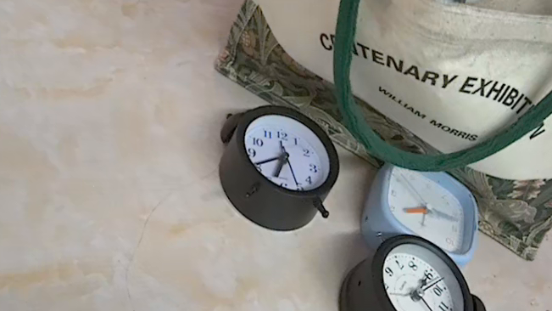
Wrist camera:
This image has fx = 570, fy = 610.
[INFO] the small black clock at pixel (279, 160) - width: 9 cm
[INFO] Euclidean the light blue alarm clock at pixel (426, 206)–the small black clock at pixel (279, 160): 13 cm
[INFO] the light blue alarm clock at pixel (426, 206) camera range: 48 cm
[INFO] the small black clock at pixel (279, 160) depth estimate: 43 cm
